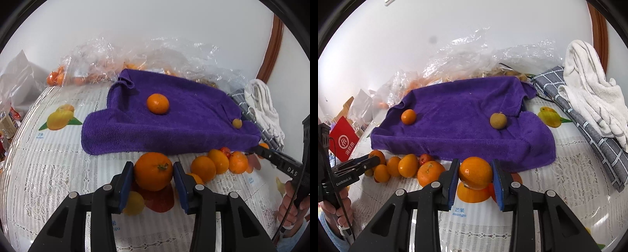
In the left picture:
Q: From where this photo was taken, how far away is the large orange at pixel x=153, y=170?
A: 10.5 cm
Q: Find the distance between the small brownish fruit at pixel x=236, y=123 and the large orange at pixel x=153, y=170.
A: 25.7 cm
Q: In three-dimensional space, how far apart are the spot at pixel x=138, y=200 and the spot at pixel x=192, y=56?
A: 42.2 cm
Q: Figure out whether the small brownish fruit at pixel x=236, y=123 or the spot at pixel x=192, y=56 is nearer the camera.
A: The small brownish fruit at pixel x=236, y=123
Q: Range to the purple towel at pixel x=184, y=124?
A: 21.1 cm
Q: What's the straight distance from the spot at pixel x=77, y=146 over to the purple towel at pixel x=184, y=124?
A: 18.0 cm
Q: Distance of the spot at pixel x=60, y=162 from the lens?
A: 11.5 cm
